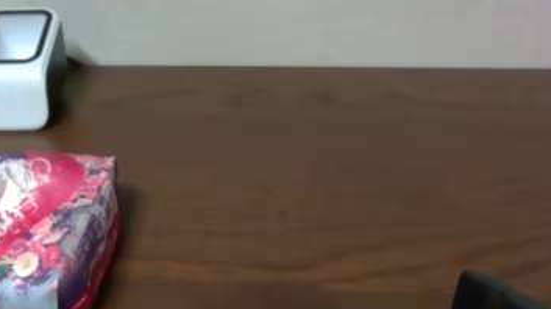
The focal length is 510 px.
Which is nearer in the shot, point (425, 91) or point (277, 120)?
point (277, 120)

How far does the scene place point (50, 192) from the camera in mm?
290

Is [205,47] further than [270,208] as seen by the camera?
Yes

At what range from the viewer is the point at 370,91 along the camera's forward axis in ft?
1.84

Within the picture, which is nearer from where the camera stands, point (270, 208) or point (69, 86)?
point (270, 208)

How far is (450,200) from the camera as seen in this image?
0.41 m

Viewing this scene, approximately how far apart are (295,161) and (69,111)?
238 mm

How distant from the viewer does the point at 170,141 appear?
45.7 centimetres

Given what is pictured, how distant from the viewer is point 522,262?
1.169 ft

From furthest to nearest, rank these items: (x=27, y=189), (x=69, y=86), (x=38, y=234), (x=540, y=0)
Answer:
(x=540, y=0) > (x=69, y=86) > (x=27, y=189) > (x=38, y=234)

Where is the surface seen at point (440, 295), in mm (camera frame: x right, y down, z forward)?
(97, 84, 327)

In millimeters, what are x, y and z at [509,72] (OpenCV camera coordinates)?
(258, -93, 618)

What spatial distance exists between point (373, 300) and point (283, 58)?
352 millimetres

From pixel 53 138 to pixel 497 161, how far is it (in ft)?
1.28

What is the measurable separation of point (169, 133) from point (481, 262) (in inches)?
10.69

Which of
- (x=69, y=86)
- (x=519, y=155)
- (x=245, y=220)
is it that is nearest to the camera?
(x=245, y=220)

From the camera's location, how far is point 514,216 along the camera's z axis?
1.302 feet

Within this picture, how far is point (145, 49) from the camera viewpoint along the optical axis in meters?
0.58

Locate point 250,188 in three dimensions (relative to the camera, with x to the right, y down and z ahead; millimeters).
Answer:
(-21, 26, 405)

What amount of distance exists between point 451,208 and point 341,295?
5.07 inches

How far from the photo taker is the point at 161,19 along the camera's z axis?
568mm

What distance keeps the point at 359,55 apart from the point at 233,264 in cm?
35.3

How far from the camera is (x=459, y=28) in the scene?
1.962 ft
